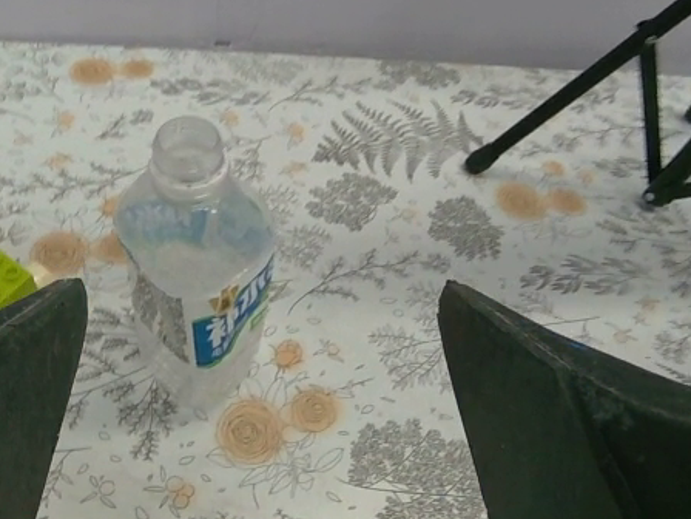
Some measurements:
(1) State whether the fingertips appear to the right or left of the bottle in the image.
Solution: right
(2) If the gripper travels 0.1 metres the way it's pointing, do its fingertips pass the point level with the bottle? Reply YES or NO.
Solution: YES
